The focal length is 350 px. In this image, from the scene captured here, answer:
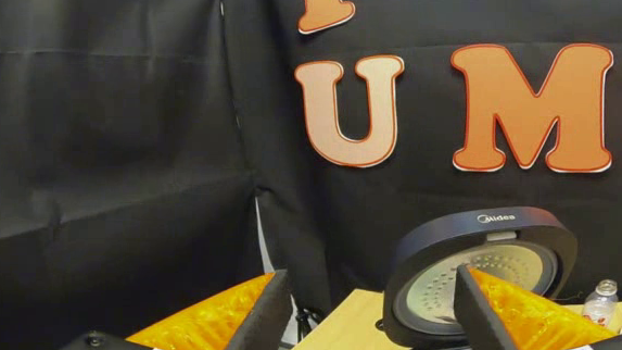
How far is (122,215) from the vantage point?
0.745m

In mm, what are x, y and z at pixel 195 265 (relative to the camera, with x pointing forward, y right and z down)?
(927, -333, 297)

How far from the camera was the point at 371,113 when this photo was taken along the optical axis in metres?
0.855

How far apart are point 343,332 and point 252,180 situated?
0.625m

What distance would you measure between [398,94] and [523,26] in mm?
354

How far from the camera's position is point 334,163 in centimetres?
97.8

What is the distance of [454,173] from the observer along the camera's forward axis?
2.536 ft

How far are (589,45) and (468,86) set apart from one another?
311 mm

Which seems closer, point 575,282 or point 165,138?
point 575,282

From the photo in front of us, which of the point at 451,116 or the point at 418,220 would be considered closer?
the point at 451,116

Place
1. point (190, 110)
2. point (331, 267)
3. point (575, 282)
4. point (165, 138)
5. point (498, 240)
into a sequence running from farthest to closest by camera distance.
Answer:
point (331, 267) > point (190, 110) > point (165, 138) > point (575, 282) > point (498, 240)

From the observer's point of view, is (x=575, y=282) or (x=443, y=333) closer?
(x=443, y=333)

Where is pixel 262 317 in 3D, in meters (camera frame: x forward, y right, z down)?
(0.122, -0.020, 0.062)

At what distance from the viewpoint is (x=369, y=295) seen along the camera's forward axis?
36.13 inches

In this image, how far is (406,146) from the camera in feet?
2.710

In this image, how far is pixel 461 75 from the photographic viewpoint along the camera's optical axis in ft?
2.282

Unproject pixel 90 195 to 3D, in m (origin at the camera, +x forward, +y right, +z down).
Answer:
(0.678, -0.505, 0.070)

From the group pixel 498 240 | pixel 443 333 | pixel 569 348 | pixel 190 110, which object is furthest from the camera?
pixel 190 110

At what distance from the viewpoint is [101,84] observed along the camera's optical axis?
2.309 ft

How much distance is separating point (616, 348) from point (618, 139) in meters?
0.760

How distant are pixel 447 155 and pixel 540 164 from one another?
22.2 centimetres

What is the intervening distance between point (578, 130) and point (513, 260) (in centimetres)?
47.0

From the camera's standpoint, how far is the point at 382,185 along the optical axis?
0.904m
